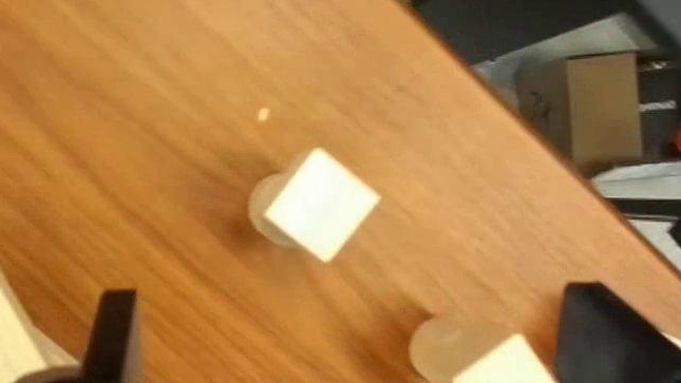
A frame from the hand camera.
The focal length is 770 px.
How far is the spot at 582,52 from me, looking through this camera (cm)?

Roughly 118.7 centimetres from the viewpoint.

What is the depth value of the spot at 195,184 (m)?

The spot at 195,184 sits about 0.325 metres away.

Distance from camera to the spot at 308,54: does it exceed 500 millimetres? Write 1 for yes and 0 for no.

0

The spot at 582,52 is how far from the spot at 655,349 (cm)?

Around 111.0 centimetres, point to point.

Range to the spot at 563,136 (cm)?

Depth: 110.2 centimetres.

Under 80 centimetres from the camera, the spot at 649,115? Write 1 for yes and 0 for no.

0

